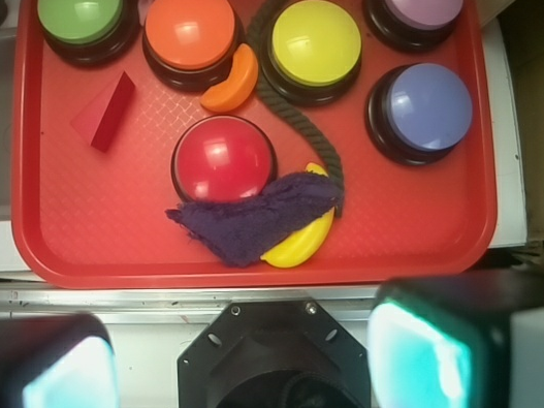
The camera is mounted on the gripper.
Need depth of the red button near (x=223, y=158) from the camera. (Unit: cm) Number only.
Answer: 25.3
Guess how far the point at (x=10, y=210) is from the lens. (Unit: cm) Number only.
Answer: 26.0
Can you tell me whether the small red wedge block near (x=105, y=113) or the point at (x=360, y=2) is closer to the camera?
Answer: small red wedge block near (x=105, y=113)
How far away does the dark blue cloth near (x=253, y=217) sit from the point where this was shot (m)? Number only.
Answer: 0.244
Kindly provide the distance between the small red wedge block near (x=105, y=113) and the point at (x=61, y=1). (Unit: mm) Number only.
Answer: 105
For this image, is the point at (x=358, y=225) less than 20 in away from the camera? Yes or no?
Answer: Yes.
